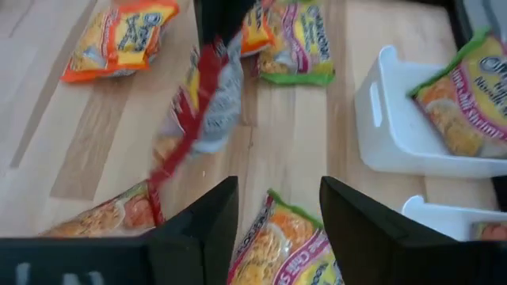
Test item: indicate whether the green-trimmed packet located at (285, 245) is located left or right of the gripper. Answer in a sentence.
In the photo, the green-trimmed packet located at (285, 245) is found to the right of the gripper.
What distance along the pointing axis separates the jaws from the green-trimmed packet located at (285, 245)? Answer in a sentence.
The approach depth from the fingertips to the green-trimmed packet located at (285, 245) is about 10.7cm.
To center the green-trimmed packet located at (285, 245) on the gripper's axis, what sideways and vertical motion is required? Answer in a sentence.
In the tool frame, pointing the fingers straight at the green-trimmed packet located at (285, 245) calls for a shift of 1.7cm to the right and 12.9cm down.
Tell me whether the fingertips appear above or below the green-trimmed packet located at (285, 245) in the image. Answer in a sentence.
The fingertips appear above the green-trimmed packet located at (285, 245) in the image.
